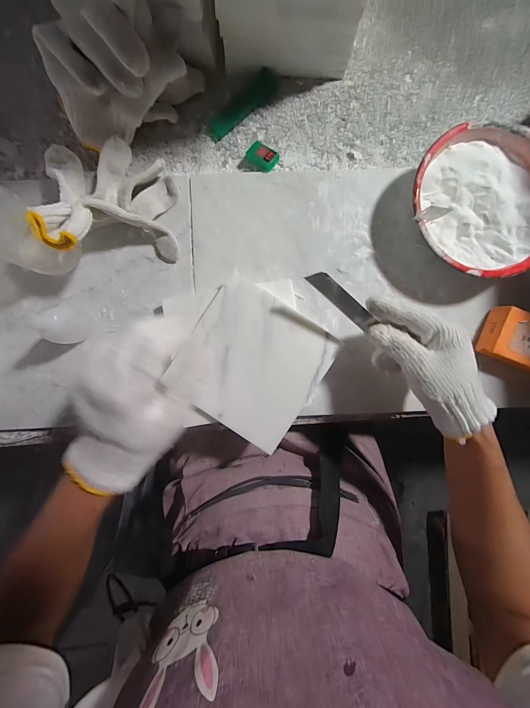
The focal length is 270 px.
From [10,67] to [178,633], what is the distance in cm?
63.3

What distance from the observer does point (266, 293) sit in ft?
1.01

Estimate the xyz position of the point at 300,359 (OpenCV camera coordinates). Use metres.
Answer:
(0.040, 0.005, 0.314)

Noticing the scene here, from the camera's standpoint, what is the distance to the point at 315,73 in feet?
1.08

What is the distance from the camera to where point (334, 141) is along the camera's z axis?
34.0 cm

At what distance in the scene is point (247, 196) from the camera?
1.079 ft

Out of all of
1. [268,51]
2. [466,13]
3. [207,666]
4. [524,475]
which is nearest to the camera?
[207,666]

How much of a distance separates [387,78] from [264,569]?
1.900 ft

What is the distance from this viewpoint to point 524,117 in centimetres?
34.2

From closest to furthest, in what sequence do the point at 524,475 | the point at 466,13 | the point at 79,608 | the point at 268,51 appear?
the point at 268,51 → the point at 466,13 → the point at 79,608 → the point at 524,475

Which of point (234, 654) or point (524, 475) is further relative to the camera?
point (524, 475)

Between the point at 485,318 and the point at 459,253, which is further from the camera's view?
the point at 485,318

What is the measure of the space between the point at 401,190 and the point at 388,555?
434mm

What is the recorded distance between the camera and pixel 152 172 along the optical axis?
300 millimetres

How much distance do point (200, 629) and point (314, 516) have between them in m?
0.15

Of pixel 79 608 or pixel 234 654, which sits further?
pixel 79 608

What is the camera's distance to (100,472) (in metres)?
0.21

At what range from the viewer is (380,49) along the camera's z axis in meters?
0.34

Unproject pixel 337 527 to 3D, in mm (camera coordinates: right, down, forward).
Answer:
(78, 187, 309)

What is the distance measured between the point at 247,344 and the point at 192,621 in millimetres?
233

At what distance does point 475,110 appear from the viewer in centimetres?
34.3

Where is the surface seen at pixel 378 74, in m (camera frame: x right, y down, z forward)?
(0.147, -0.364, 0.339)

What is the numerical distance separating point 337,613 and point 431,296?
33.4 cm
